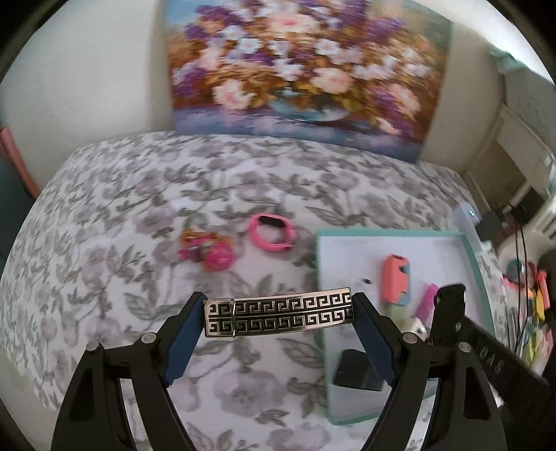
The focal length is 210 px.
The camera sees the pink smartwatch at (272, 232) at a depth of 29.3 cm.
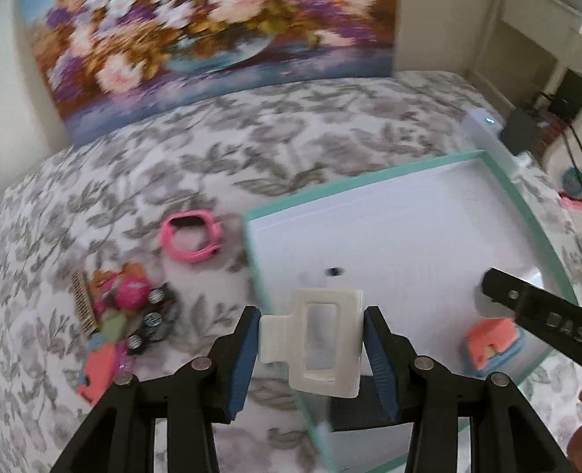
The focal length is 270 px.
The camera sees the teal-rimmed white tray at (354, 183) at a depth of 23.8 cm.
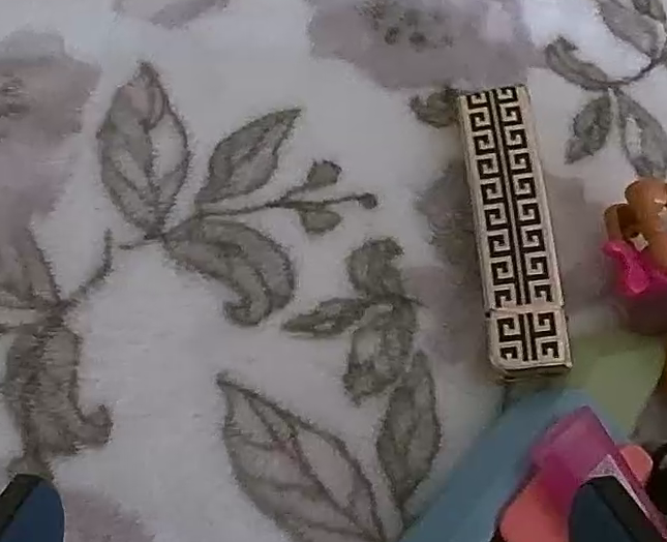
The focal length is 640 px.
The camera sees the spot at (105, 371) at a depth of 14.8 cm.
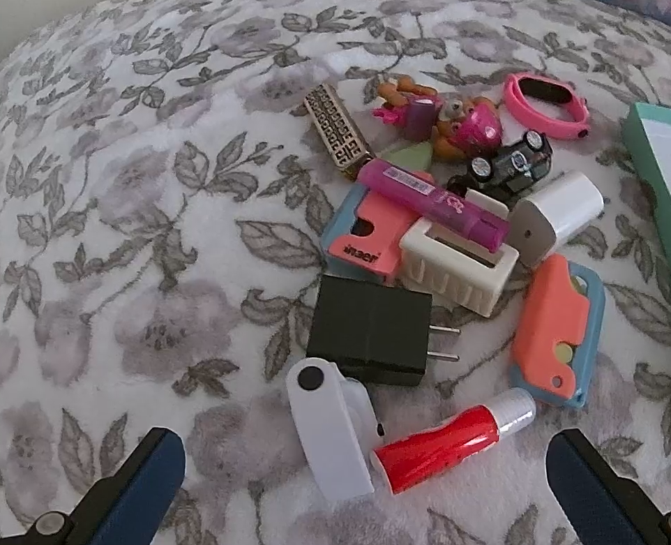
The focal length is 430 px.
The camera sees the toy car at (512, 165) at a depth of 21.3 cm.
